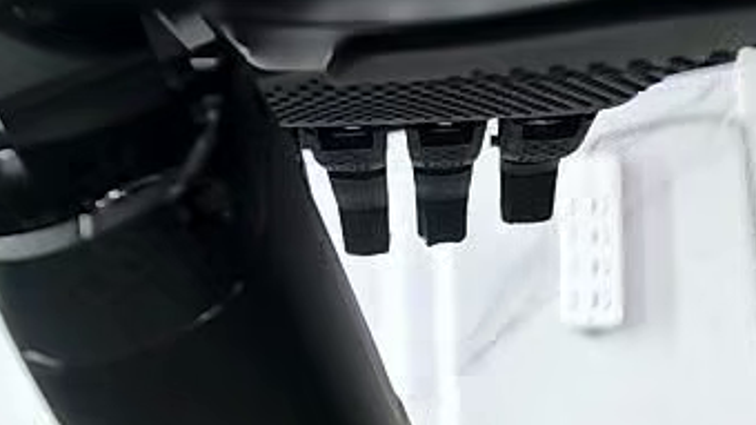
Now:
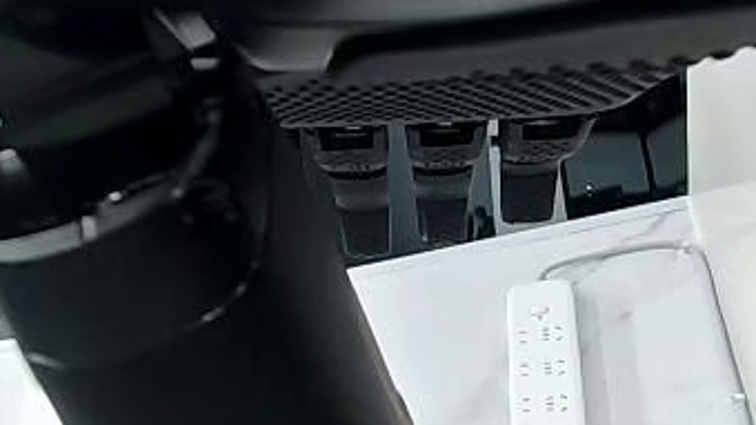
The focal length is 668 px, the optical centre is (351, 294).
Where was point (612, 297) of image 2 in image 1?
[656, 166]
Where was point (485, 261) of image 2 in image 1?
hidden
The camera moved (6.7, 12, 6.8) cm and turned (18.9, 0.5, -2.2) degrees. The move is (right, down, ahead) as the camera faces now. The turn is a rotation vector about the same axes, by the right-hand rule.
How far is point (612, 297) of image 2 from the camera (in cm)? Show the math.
Same point in image 1: (656, 166)
Lens distortion: small
Without the rotation = (656, 166) rotated by (-18.9, -0.5, 2.2) degrees = (648, 400)
Shift in y = 400 - 297 = 103 px
Pixels from centre = 400 - 294 = 106 px
Depth = (focal length · move down - pixels from centre · move ahead) / shift = (668 · 12 - 106 · 6.8) / 103 = (8016 - 720.8) / 103 = 7295.2 / 103 = 70.8 cm
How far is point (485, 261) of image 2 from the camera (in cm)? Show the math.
Same point in image 1: hidden, so can't triangulate
Depth ≈ 80.4 cm
